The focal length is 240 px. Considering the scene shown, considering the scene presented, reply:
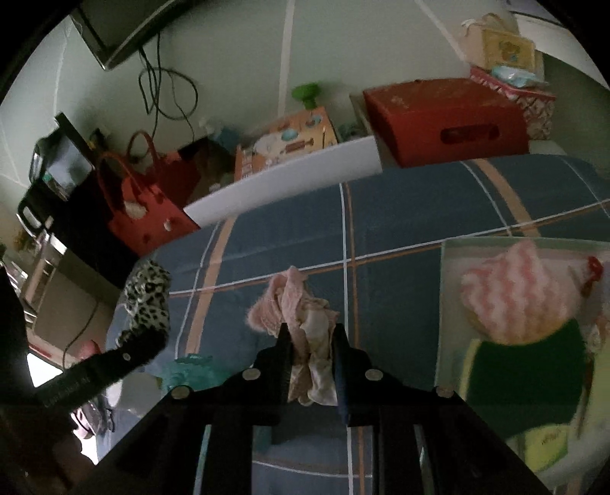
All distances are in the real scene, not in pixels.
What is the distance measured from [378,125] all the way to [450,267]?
16.00 inches

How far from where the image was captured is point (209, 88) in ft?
1.51

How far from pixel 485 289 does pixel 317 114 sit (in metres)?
0.47

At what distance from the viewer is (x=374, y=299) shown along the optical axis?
0.22 m

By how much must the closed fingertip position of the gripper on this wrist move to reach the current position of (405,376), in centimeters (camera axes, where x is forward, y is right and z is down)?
(4.1, 8.0, 5.4)

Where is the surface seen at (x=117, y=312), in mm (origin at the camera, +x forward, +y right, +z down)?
(417, -459, 105)

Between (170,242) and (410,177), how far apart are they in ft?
1.62

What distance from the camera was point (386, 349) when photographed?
190mm

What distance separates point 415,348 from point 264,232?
10.19 inches

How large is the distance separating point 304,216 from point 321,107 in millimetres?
301

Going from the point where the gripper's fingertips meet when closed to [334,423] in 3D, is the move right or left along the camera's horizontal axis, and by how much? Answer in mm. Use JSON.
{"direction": "right", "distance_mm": 22}

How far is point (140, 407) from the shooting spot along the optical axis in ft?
0.56

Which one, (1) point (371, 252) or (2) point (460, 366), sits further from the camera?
(1) point (371, 252)

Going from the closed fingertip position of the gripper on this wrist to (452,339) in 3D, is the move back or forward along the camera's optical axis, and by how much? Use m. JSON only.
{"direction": "forward", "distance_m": 0.035}

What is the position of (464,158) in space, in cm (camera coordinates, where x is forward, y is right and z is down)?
(34.4, 30.2, -21.3)

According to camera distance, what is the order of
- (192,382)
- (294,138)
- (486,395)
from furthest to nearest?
(294,138), (192,382), (486,395)

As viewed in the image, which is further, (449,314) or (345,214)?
(345,214)

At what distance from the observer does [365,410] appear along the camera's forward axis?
6.3cm

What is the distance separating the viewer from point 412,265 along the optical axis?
0.732ft

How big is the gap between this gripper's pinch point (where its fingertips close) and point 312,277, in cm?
13.7

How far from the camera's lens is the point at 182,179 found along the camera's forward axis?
0.46 m

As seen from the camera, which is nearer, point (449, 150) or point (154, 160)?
point (449, 150)

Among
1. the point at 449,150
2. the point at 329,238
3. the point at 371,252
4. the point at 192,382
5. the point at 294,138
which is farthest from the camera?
the point at 294,138

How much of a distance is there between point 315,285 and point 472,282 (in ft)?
0.53

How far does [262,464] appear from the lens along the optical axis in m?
0.17

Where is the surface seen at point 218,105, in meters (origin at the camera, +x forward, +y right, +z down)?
(0.508, -0.254, -0.462)

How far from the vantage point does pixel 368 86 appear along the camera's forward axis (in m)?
0.47
